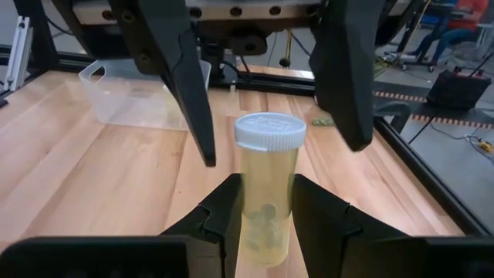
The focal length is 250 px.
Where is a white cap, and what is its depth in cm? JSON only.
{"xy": [268, 131], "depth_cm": 8.7}
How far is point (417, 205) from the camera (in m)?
0.364
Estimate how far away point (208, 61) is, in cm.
56.1
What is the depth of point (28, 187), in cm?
29.8
